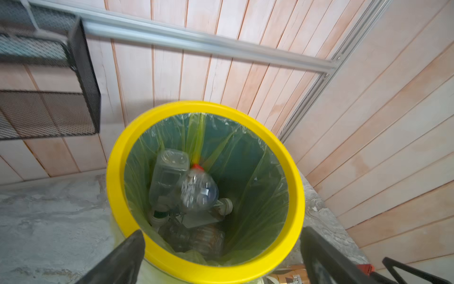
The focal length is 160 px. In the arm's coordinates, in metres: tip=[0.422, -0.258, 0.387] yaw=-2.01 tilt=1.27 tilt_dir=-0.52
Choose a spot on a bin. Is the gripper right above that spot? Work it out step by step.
Bin: pixel (246, 160)
Going straight down, the gripper lands at: (199, 268)
Offset right in the picture ≈ 0.096 m
Offset up in the picture ≈ 0.198 m
Picture right, in the arm's axes = (cos(yaw), sin(yaw)) = (cos(-2.01), sin(-2.01)) = (-0.425, -0.905)
Picture up, in the arm's axes = (-sin(yaw), cos(yaw)) = (0.905, -0.425)
Move = offset right × picture right + offset up × picture up = 0.096 × (-0.425, -0.905) + 0.198 × (0.905, -0.425) = (0.138, -0.171) m
Goal = tip + move = (0.422, -0.258) + (0.138, -0.171) = (0.560, -0.429) m
Distance to move = √(0.138² + (-0.171)²) = 0.220 m
Lined up (within 0.02 m)? 0.220 ≥ 0.02, so no
